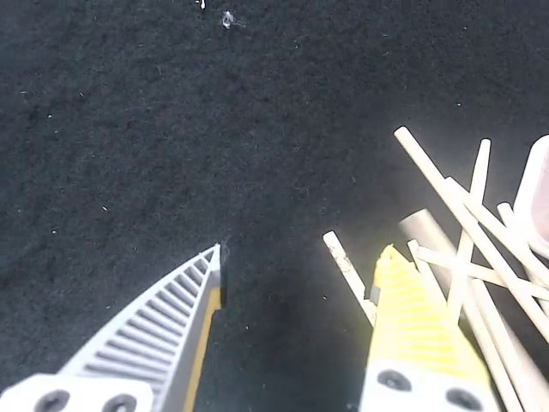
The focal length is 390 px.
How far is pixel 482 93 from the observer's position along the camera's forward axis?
0.709 ft

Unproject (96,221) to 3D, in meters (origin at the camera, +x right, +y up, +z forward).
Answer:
(-0.072, -0.009, 0.168)

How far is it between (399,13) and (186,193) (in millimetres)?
166

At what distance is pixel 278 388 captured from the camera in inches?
6.06

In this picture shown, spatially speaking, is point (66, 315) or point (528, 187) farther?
point (528, 187)

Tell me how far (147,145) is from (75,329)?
0.274 ft

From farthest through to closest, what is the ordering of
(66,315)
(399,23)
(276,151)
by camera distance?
(399,23) > (276,151) > (66,315)

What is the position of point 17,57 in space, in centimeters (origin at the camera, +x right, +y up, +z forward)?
(-12.1, 7.0, 19.0)

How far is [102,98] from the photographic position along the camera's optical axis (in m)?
0.188

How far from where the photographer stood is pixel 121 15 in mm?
206

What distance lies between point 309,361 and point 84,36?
0.189 meters

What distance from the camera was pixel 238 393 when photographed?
15.2 centimetres

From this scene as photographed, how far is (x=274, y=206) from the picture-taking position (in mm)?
180

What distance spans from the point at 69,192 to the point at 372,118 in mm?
150

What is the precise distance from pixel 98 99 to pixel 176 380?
0.148 meters

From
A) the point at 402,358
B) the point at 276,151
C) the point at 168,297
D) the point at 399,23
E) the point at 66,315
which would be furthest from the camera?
the point at 399,23

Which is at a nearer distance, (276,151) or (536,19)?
(276,151)

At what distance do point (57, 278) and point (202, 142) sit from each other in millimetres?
85

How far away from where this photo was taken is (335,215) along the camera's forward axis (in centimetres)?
18.2

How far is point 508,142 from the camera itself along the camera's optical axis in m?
0.206

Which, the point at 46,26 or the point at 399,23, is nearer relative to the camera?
the point at 46,26

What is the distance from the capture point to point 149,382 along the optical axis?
0.265 ft

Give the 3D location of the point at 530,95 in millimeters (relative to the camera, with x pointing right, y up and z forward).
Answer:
(149, 59, 219)
